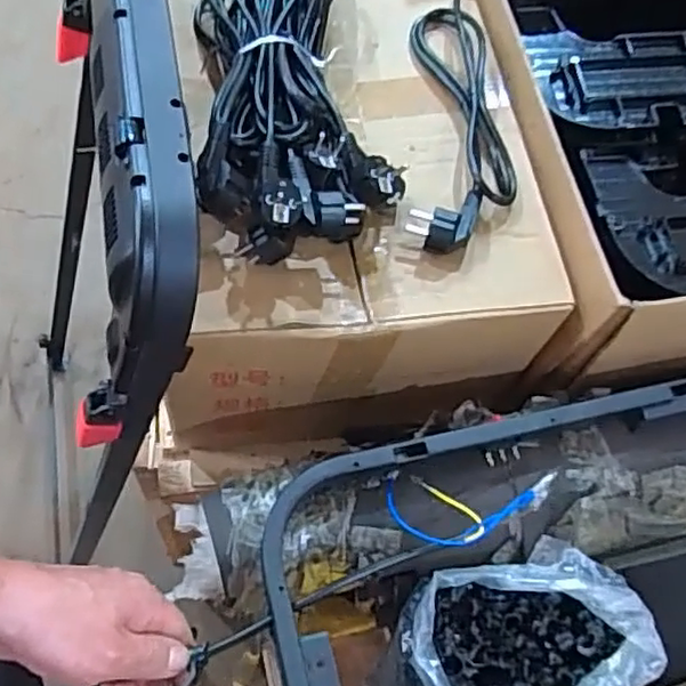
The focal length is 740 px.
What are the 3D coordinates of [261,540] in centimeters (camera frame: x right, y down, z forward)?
(-6.1, 14.8, 55.4)

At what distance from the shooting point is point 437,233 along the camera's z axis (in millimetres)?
597

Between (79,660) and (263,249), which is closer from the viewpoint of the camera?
(79,660)

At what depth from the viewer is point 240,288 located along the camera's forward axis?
0.58m

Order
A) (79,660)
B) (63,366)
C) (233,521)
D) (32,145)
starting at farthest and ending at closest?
(32,145), (63,366), (233,521), (79,660)

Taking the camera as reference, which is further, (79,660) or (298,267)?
(298,267)

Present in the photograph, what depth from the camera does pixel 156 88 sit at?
20.67 inches

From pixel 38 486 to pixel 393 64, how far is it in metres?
1.07

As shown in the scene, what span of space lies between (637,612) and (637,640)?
0.02 metres

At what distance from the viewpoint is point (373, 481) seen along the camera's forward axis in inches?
23.06

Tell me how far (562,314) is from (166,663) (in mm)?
394

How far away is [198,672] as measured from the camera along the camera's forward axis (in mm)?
502

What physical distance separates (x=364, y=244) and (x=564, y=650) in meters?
0.36

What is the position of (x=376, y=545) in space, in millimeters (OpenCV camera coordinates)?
(25, 155, 573)

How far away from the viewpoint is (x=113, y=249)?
0.50 metres

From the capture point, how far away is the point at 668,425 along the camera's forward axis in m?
0.65

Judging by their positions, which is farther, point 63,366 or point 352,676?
point 63,366

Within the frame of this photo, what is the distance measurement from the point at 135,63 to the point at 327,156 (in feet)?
0.53

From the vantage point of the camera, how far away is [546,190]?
0.64 m

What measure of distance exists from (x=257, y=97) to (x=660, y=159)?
1.298ft

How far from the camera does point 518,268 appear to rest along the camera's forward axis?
2.025 ft

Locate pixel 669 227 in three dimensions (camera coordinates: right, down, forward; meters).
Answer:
(0.293, -0.104, 0.684)

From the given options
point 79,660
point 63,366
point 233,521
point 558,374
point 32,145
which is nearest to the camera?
point 79,660
